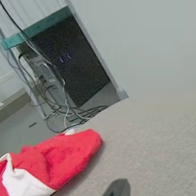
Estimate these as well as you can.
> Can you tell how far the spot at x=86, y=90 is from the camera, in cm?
180.1 centimetres.
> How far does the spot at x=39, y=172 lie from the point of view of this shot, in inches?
14.5 inches.
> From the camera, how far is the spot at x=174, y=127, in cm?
37.6 centimetres.
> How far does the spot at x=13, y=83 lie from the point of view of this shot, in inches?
96.6 inches.
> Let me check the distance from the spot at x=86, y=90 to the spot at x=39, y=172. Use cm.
143.9 centimetres.
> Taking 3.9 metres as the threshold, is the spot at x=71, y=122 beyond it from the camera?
Nope.
